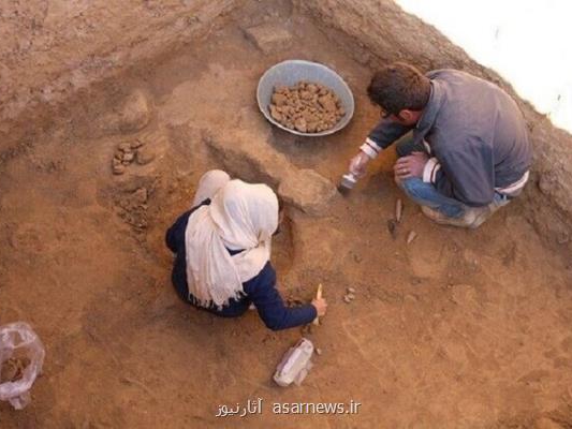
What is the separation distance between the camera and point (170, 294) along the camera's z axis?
3266 mm

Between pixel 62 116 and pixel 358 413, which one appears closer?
pixel 358 413

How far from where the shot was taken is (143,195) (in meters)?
3.63

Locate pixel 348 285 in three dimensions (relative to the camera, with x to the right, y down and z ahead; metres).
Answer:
(0.33, 0.38, 3.44)

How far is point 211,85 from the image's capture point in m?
4.05

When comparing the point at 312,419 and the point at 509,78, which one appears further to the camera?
the point at 509,78

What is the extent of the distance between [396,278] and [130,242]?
4.77 feet

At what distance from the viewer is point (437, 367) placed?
128 inches

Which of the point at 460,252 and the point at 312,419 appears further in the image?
the point at 460,252

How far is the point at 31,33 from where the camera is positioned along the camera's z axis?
3289mm

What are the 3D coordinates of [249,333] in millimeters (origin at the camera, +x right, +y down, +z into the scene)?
(-184, 599, 3239)

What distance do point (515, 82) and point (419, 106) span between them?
989mm

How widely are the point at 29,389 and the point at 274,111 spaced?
2066 mm

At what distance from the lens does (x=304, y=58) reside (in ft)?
14.1

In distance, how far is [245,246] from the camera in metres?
2.73

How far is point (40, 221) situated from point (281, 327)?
4.78ft

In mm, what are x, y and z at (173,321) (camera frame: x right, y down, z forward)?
(-564, 535, 3213)

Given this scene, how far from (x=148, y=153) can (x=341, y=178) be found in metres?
1.13

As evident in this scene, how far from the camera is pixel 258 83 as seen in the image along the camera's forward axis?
13.4ft

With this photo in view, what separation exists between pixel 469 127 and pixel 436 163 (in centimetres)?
35

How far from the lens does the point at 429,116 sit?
10.2ft
